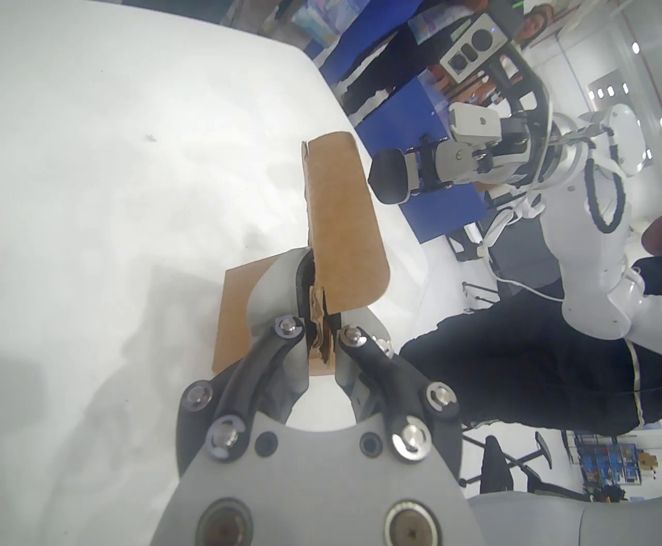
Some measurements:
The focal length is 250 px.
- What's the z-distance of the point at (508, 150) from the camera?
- 19.0 cm
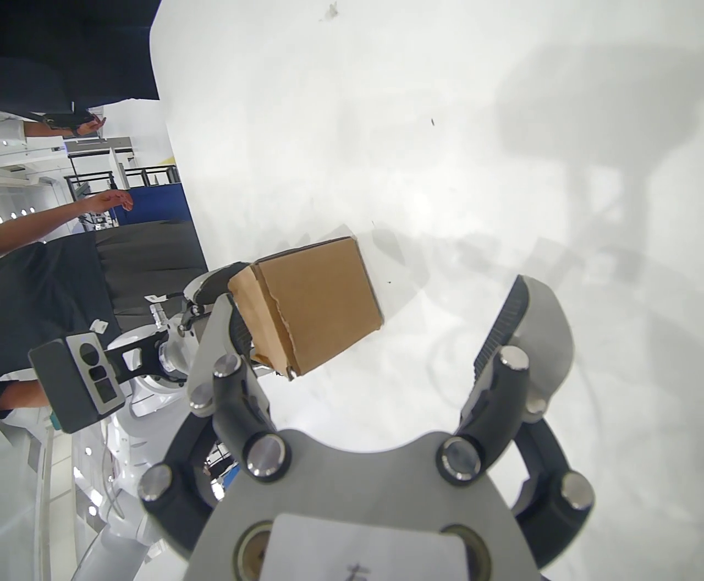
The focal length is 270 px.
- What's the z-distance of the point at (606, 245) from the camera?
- 10.9 cm
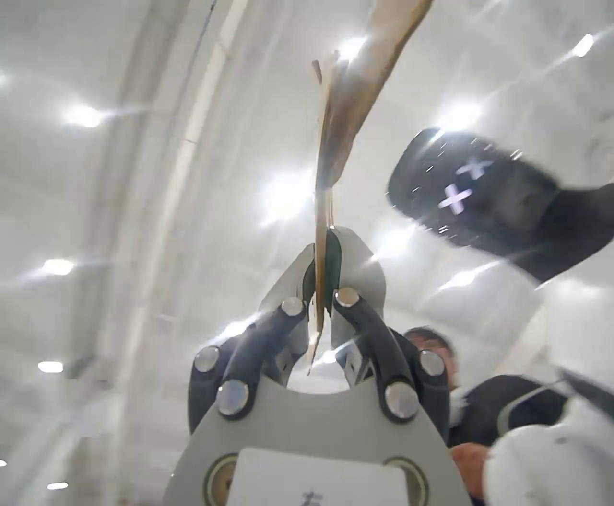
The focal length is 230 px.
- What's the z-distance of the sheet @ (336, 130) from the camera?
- 8.7 cm
